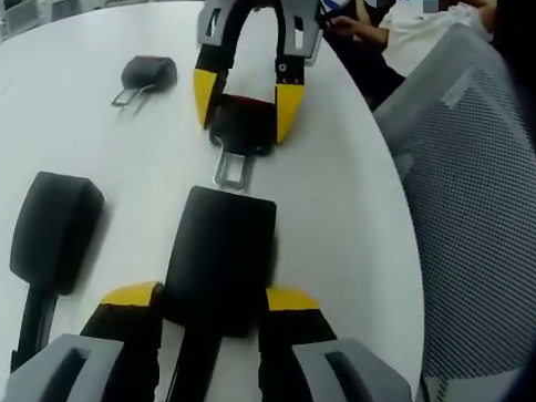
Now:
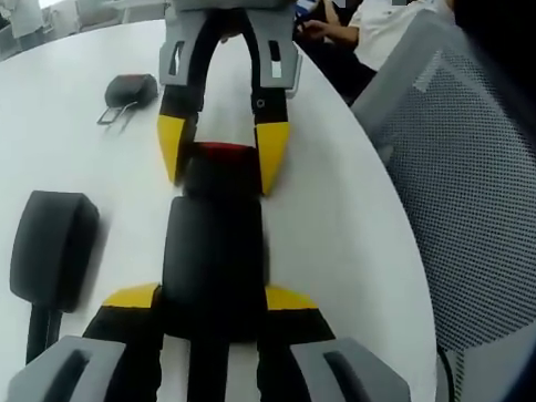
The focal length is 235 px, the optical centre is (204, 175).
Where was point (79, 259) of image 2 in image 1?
[79, 244]
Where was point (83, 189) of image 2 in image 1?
[89, 174]
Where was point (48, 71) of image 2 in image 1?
[67, 46]
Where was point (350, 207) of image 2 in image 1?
[360, 218]
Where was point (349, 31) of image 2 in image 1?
[379, 32]
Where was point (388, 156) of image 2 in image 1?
[407, 166]
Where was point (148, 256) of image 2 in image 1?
[149, 247]
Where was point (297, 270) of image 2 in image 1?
[297, 278]
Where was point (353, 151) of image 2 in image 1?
[371, 158]
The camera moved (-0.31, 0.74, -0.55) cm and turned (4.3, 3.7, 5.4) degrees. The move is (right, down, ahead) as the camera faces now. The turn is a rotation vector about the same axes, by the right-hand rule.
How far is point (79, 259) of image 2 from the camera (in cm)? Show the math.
Same point in image 1: (79, 244)
Lens distortion: too large to triangulate
Depth by eye ≈ 11.9 cm
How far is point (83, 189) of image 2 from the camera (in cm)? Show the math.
Same point in image 1: (89, 174)
Lens distortion: too large to triangulate
Depth by eye ≈ 16.8 cm
